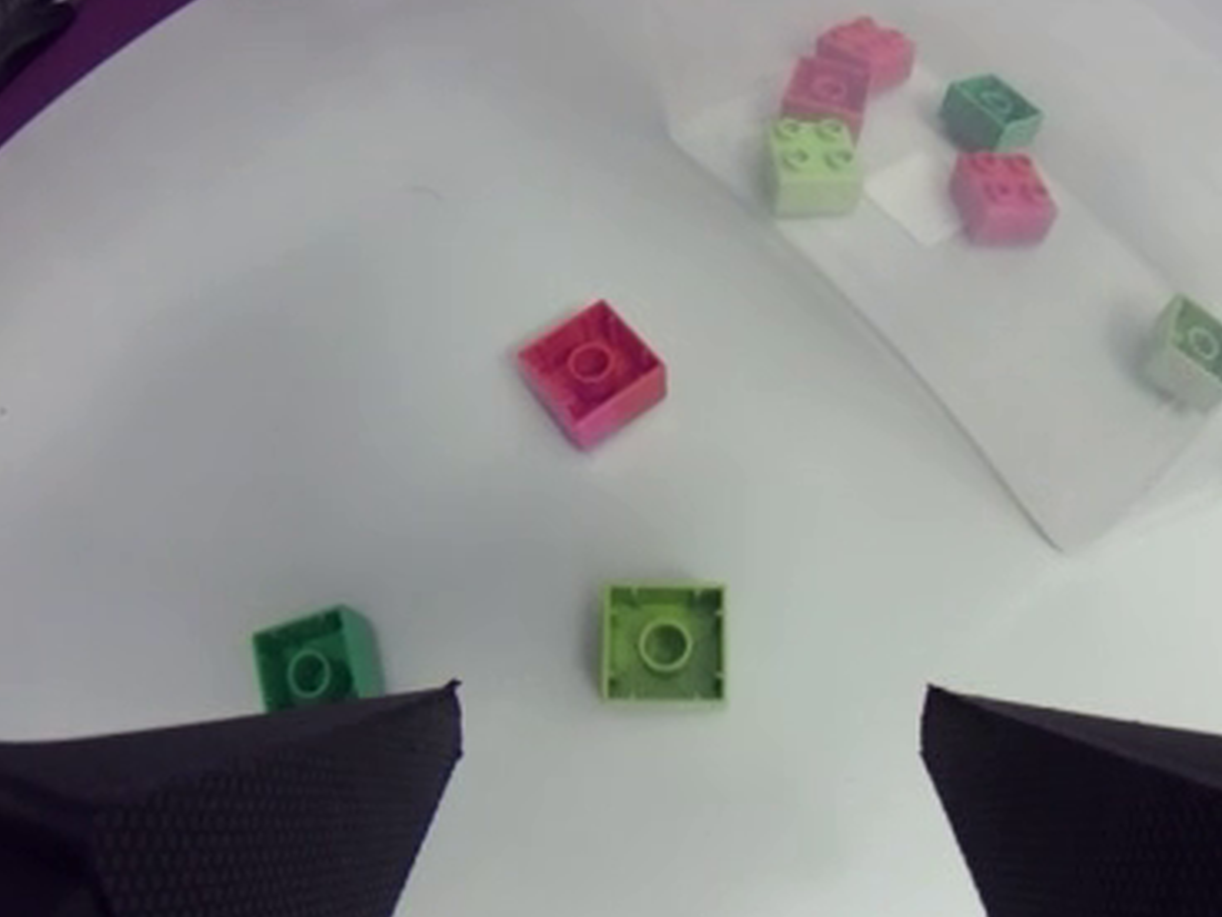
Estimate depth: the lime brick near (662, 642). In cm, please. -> About 19.5 centimeters.
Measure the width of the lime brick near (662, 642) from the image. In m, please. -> About 0.032 meters.
